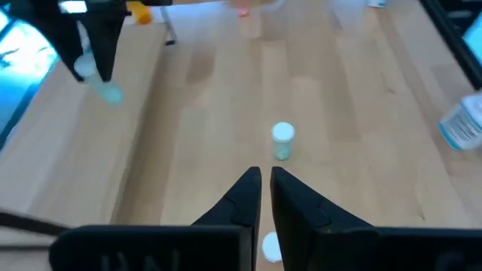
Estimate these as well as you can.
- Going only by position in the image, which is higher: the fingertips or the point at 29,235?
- In the image, the fingertips appear higher than the point at 29,235.
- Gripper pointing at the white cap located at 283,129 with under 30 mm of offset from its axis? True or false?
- false
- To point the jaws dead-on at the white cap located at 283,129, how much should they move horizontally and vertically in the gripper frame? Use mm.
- Move the gripper 39 mm to the right and 38 mm down.
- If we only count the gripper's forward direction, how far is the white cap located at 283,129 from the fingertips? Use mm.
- The white cap located at 283,129: 192 mm.
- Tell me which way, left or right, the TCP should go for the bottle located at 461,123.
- It's right for the bottle located at 461,123.
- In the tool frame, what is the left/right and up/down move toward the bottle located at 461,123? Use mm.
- In the tool frame, pointing the fingers straight at the bottle located at 461,123 calls for a shift of 266 mm to the right and 32 mm down.
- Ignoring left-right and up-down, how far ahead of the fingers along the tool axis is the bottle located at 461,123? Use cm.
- Close to 19.8 cm.
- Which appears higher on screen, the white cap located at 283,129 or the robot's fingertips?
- The white cap located at 283,129 is higher in the picture.
